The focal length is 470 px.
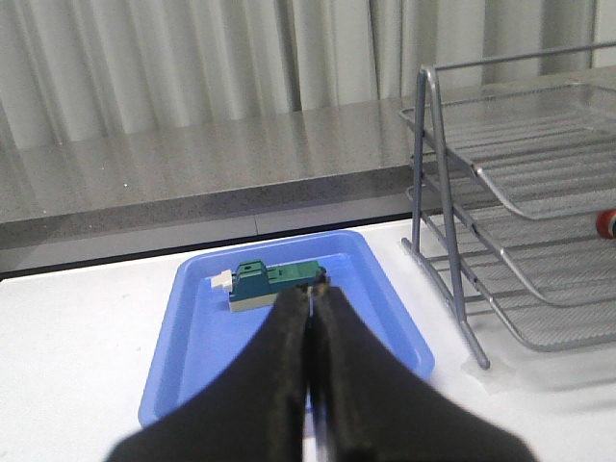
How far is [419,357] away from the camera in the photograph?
1.400 feet

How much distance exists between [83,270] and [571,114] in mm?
750

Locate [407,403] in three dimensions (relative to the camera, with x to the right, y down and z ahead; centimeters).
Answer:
(1.4, 2.8, 6.9)

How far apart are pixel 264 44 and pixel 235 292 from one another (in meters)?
0.84

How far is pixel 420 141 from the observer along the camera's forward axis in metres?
0.55

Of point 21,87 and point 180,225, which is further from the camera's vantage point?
point 21,87

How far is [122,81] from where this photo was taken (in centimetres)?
123.1

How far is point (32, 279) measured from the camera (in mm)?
744

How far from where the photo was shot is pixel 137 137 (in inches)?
48.50

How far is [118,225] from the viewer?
29.16 inches

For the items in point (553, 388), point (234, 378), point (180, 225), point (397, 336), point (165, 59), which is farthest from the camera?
point (165, 59)

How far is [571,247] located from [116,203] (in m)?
0.64

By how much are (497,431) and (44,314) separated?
705mm

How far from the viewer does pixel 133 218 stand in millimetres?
737

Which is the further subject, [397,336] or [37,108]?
[37,108]

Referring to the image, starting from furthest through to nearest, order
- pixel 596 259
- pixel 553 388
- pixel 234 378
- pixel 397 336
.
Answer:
pixel 596 259 → pixel 397 336 → pixel 553 388 → pixel 234 378

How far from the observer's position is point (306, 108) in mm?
1280

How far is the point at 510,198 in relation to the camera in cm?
38.8

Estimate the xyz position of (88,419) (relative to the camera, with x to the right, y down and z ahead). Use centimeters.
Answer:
(-21.1, 20.0, 45.4)

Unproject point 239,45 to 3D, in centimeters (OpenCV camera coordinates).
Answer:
(-18.0, -42.3, 122.3)

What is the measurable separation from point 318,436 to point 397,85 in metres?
1.26

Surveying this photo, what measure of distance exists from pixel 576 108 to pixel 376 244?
1.088ft

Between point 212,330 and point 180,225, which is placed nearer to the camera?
point 212,330
